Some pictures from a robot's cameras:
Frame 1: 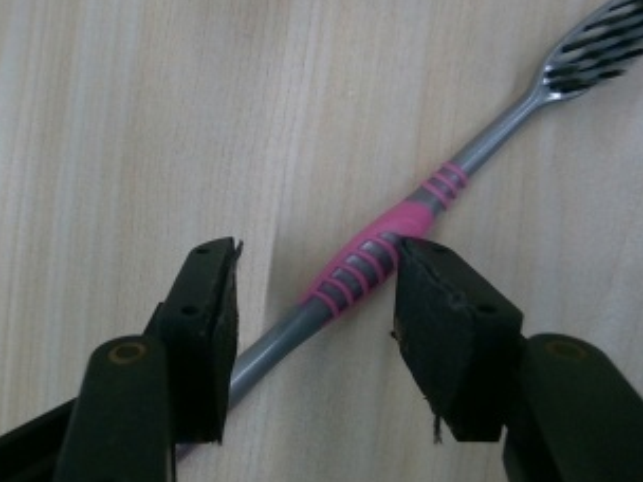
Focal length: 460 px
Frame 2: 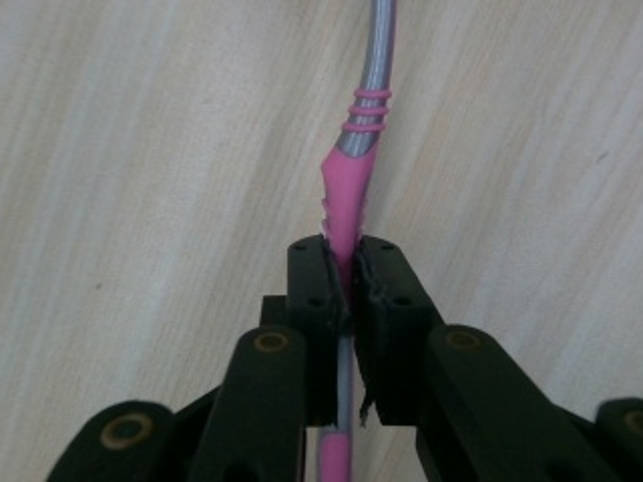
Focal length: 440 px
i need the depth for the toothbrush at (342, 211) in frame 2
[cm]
Around 9.8 centimetres.
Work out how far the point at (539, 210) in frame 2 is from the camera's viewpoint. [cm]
Around 13.6 centimetres.
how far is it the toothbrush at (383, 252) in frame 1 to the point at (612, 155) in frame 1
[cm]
Around 5.9 centimetres.
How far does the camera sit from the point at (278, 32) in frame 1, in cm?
Around 12.4 centimetres.
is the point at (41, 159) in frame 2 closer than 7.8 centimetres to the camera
No.
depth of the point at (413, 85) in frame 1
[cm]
Around 12.0 centimetres.
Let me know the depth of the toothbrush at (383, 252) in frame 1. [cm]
Around 11.5 centimetres.
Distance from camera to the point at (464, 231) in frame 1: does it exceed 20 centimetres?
No.
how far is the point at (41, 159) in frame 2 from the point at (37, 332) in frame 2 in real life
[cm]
Around 5.6 centimetres.
